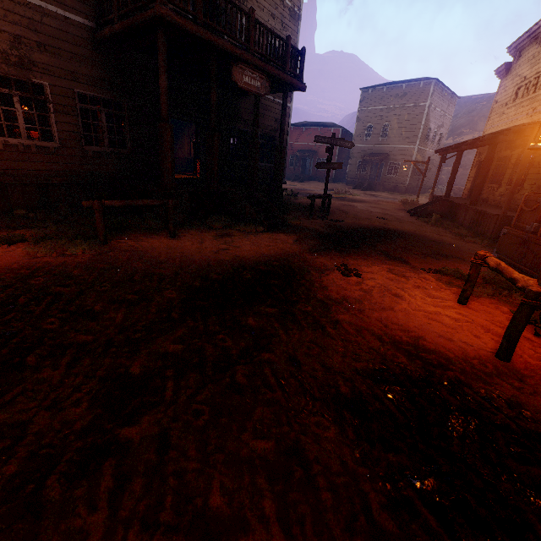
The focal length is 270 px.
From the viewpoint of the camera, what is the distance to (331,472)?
1841 millimetres

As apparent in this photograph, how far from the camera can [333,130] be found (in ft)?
115

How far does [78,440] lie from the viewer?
73.8 inches

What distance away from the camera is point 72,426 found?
6.52 ft

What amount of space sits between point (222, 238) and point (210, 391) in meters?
5.05

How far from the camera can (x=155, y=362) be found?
2672mm

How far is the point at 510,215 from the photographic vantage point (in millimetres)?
9273

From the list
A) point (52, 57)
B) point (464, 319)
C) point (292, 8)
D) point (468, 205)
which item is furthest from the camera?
point (292, 8)

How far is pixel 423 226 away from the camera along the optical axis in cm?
1183

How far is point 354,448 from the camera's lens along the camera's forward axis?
2.02 m

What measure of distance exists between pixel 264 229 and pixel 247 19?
590cm

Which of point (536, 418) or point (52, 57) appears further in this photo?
point (52, 57)

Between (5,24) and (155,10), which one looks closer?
(155,10)

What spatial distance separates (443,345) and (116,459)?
3.57m

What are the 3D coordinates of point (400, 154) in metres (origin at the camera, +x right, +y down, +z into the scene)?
(14.58, -13.06, 30.39)

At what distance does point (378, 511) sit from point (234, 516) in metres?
0.86

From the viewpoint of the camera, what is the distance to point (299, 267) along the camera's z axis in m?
5.54

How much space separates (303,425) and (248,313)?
1.75 meters

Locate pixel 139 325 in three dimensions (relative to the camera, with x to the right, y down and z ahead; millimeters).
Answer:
(-1552, 648, 3215)

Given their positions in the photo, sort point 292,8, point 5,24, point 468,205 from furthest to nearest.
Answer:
point 292,8 → point 468,205 → point 5,24

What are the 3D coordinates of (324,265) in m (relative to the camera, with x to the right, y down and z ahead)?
(1.15, -0.10, 5.79)

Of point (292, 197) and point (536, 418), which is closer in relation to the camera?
point (536, 418)

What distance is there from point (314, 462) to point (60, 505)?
60.9 inches
